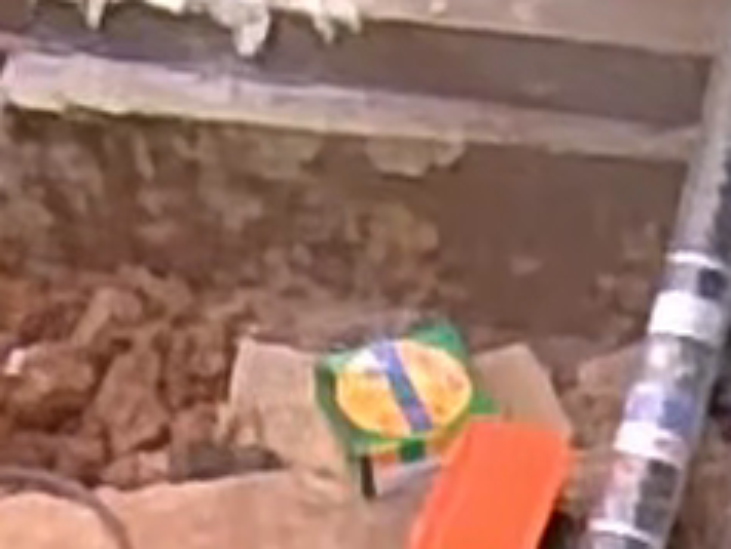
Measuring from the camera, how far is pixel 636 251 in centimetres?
168.1

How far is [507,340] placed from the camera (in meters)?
1.708

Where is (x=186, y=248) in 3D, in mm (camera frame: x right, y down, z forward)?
(-129, -19, 1746)

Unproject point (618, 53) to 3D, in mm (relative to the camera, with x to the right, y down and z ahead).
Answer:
(173, -151, 1667)

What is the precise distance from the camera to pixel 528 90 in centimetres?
166.9

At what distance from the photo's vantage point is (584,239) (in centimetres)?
168.7

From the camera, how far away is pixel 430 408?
5.334 ft

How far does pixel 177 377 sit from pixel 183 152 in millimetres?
159

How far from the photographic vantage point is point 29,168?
1.725m

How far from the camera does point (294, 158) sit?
1.687 m

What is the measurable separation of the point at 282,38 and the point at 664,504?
1.367 feet

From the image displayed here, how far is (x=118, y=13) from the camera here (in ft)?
5.553

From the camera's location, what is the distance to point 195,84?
168.4 cm

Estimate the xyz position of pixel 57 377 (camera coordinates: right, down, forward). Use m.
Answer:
(-0.218, 0.073, 1.715)
